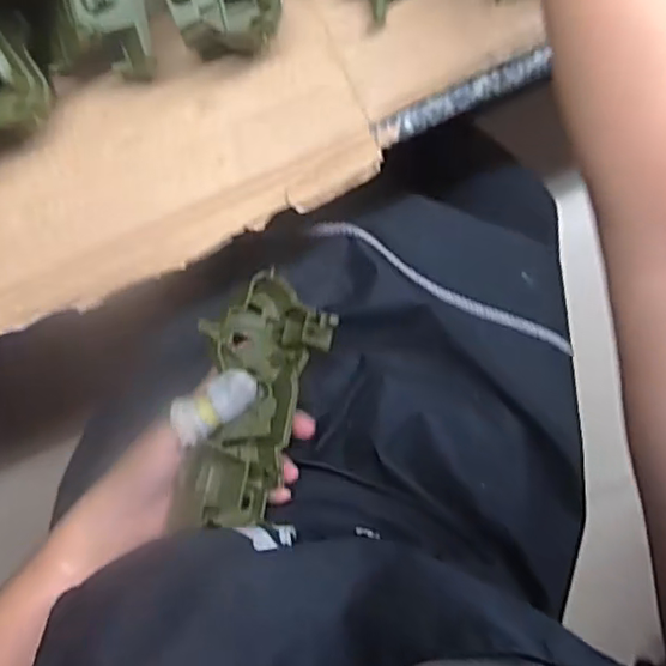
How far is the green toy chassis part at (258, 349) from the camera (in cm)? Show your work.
Opposite edges: (275, 269), (179, 529)
Physical size ~ 17.1 cm
Size in the image = sqrt((275 - 179)**2 + (529 - 269)**2) = 277 px
Focal length ~ 730 px
Distance from the camera = focal length * physical size / size in the image = 730 * 17.1 / 277 = 45.1 cm
